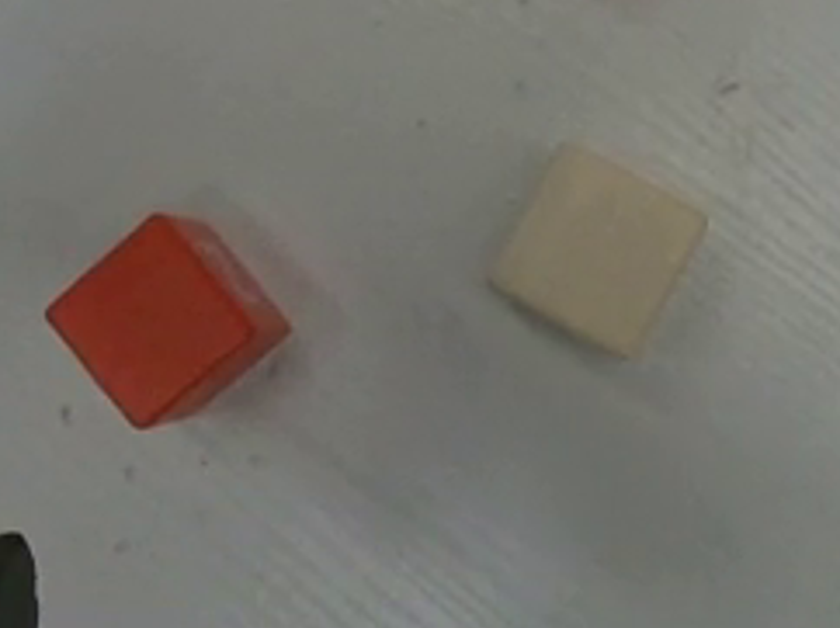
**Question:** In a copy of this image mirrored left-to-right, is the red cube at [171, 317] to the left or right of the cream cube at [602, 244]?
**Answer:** right

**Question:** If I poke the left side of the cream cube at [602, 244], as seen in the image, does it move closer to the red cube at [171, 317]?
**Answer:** no

